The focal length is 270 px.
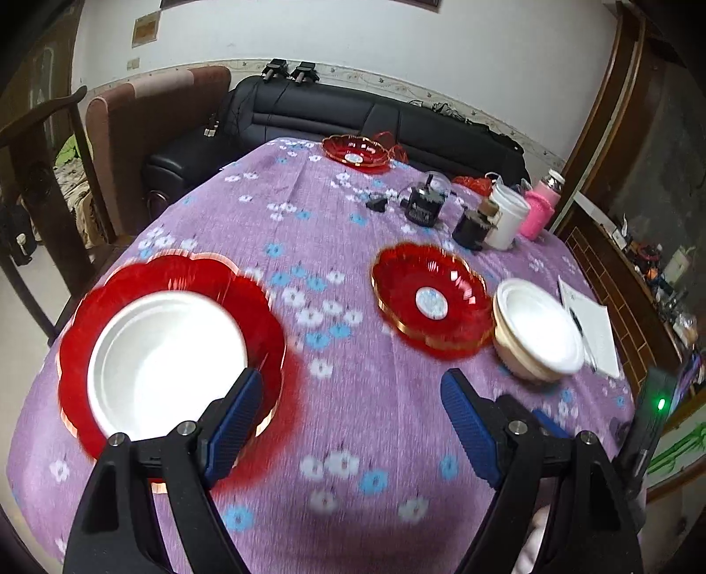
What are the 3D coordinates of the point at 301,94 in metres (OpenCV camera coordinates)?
(-0.276, -1.098, 1.151)

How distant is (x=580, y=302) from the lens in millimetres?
428

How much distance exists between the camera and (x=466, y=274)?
345mm

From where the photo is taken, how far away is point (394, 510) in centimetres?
16.5

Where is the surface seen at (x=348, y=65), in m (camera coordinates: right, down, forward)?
(-0.023, -1.380, 1.176)

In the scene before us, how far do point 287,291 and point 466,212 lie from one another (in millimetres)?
333

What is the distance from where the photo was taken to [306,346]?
0.251 meters

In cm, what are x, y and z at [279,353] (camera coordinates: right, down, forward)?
(-5.3, 4.1, 18.9)

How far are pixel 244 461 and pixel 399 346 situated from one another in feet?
0.608

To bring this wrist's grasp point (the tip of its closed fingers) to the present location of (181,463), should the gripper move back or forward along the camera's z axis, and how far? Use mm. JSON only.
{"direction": "back", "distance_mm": 75}

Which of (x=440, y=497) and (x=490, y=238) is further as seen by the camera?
(x=490, y=238)

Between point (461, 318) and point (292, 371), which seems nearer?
point (292, 371)

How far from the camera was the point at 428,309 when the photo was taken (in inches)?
12.62

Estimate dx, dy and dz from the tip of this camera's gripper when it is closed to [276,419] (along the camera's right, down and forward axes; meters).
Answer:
(-0.061, 0.063, 0.067)

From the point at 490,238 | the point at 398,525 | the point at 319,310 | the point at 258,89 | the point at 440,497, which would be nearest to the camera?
the point at 398,525

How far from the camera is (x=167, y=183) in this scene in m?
0.964

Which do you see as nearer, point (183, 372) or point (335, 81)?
point (183, 372)

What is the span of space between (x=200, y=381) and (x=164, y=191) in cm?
125.1

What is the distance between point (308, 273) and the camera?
0.313 m

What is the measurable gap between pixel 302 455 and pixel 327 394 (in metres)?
0.060

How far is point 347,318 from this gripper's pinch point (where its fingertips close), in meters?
0.156

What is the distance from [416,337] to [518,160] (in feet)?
5.301

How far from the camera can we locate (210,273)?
22.6 cm

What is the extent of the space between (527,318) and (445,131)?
133.5 cm

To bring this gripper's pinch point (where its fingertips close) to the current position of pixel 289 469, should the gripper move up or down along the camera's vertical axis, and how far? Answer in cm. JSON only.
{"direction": "down", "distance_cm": 9.5}

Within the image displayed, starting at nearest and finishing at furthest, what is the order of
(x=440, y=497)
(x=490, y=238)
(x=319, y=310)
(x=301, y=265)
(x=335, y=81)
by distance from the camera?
1. (x=440, y=497)
2. (x=319, y=310)
3. (x=301, y=265)
4. (x=490, y=238)
5. (x=335, y=81)

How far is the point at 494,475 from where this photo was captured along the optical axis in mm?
59
